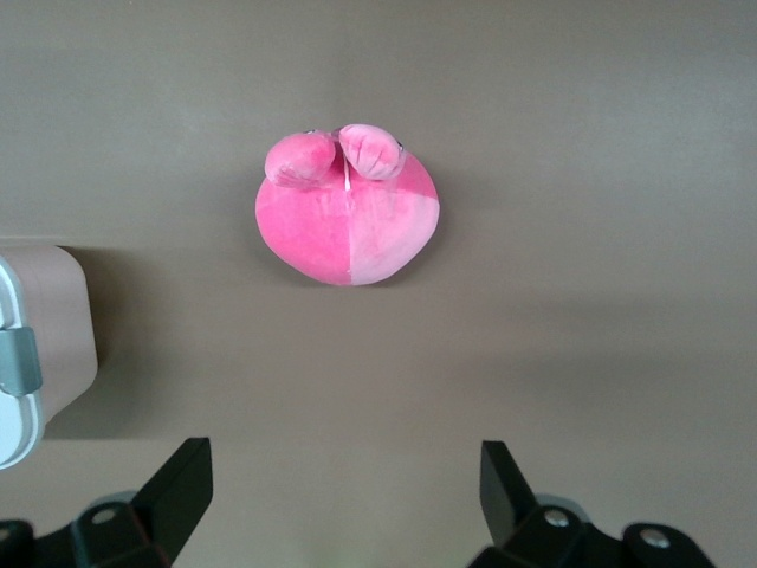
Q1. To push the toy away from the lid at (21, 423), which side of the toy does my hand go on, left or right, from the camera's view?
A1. left

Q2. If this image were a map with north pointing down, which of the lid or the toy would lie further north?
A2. the lid

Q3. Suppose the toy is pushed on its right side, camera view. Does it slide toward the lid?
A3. yes

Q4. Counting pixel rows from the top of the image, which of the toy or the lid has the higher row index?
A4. the lid

